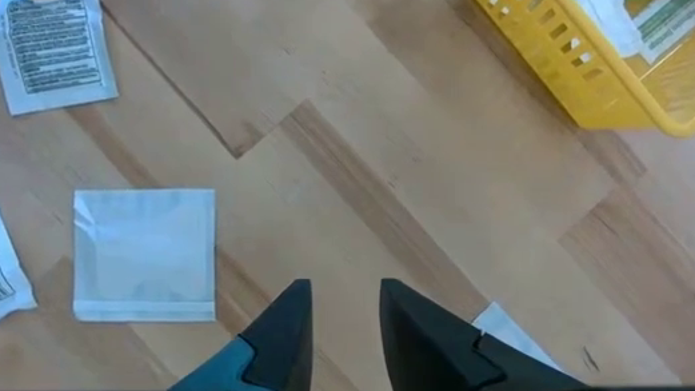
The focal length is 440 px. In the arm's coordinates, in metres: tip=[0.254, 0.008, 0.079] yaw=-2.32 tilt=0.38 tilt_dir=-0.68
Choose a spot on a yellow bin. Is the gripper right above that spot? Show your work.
Yellow bin: pixel (616, 92)
Where the gripper would land: (341, 272)
Gap right in the image ≈ 0.100 m
Gap up in the image ≈ 0.070 m
Image right, in the arm's axes = (cos(yaw), sin(yaw)) = (cos(-2.32), sin(-2.32)) = (-0.681, -0.732)
Image up, in the arm's axes = (-sin(yaw), cos(yaw)) = (0.732, -0.681)
Move = gap right × image right + gap up × image up = 0.100 × (-0.681, -0.732) + 0.070 × (0.732, -0.681) = (-0.017, -0.121) m
New position = tip + move = (0.254, 0.008) + (-0.017, -0.121) = (0.237, -0.113) m
Distance to move = √((-0.017)² + (-0.121)²) = 0.122 m
Lined up (within 0.02 m)? 0.122 ≥ 0.02, so no
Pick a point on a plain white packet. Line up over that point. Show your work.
Plain white packet: pixel (143, 228)
Where the gripper would land: (341, 272)
Gap right in the image ≈ -0.091 m
Gap up in the image ≈ 0.020 m
Image right, in the arm's axes = (cos(yaw), sin(yaw)) = (cos(-2.32), sin(-2.32)) = (-0.681, -0.732)
Image up, in the arm's axes = (-sin(yaw), cos(yaw)) = (0.732, -0.681)
Move = gap right × image right + gap up × image up = -0.091 × (-0.681, -0.732) + 0.020 × (0.732, -0.681) = (0.077, 0.053) m
New position = tip + move = (0.254, 0.008) + (0.077, 0.053) = (0.331, 0.061) m
Distance to move = √(0.077² + 0.053²) = 0.093 m
Lined up before the move (within 0.02 m)? 0.093 ≥ 0.02, so no
